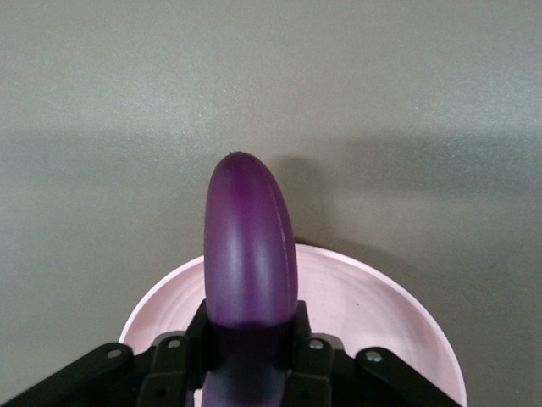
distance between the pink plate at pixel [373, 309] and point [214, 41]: 17 cm
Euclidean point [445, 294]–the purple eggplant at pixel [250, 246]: 13 cm
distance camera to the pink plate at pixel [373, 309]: 18 cm
